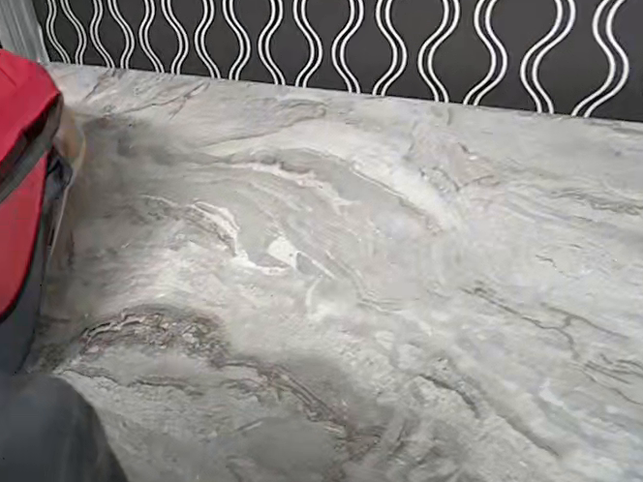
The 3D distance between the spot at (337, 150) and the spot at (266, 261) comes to 0.150 meters.
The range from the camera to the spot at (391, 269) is 0.522 meters.
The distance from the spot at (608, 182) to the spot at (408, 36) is 0.206 meters.
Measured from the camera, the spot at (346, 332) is 0.478 meters away.
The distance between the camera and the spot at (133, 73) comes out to 0.798 meters.
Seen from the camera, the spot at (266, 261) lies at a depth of 0.534 meters.
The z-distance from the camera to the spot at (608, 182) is 0.585 meters.
